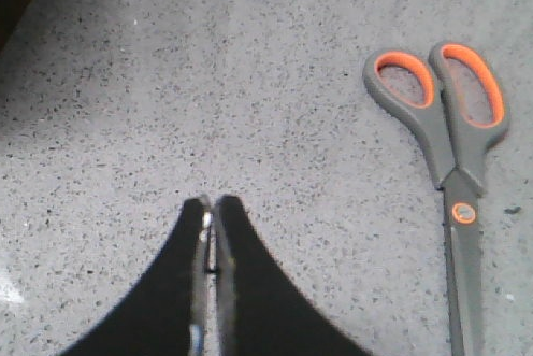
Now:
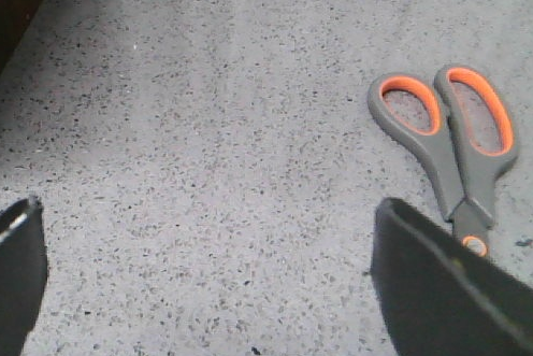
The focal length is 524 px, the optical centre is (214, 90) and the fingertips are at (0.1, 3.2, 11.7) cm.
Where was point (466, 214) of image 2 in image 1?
[456, 182]
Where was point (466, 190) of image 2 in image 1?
[458, 160]
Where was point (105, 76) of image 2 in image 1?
[107, 50]
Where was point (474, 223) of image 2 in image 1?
[465, 191]
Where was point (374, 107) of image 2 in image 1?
[369, 81]
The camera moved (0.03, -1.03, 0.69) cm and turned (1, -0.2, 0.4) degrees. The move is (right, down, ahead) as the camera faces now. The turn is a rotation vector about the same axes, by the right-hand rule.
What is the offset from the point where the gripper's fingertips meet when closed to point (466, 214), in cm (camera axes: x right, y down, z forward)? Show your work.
Same point in image 1: (456, 182)
Lens distortion: small
Without the rotation = (456, 182) rotated by (-1, 0.2, -0.4) degrees = (460, 190)
Disparity in y = 190 - 214 = -24 px
Pixels from centre = 190 - 90 = 100 px
Depth = (focal length * move down - pixels from centre * move ahead) / disparity = (524 * (-1.03) - 100 * 0.69) / (-24) = (-539.72 - 69) / (-24) = -608.72 / (-24) = 25.4 cm
Right of the camera ≈ 12.0 cm
Down from the camera ≈ 5.9 cm
Offset = (right, down, depth) - fingertips = (12.0, 5.9, 25.4) - (0.1, 3.2, 11.7) = (11.9, 2.7, 13.7) cm
Between the fingers? no
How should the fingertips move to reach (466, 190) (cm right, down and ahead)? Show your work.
Same point in image 1: (458, 160)
Lens distortion: small
Without the rotation = (458, 160) rotated by (-1, 0.2, -0.4) degrees = (461, 168)
Disparity in y = 168 - 190 = -22 px
Pixels from centre = 168 - 90 = 78 px
Depth = (focal length * move down - pixels from centre * move ahead) / disparity = (524 * (-1.03) - 78 * 0.69) / (-22) = (-539.72 - 53.82) / (-22) = -593.54 / (-22) = 27.0 cm
Right of the camera ≈ 12.8 cm
Down from the camera ≈ 5.1 cm
Offset = (right, down, depth) - fingertips = (12.8, 5.1, 27.0) - (0.1, 3.2, 11.7) = (12.7, 1.9, 15.3) cm
Between the fingers? no
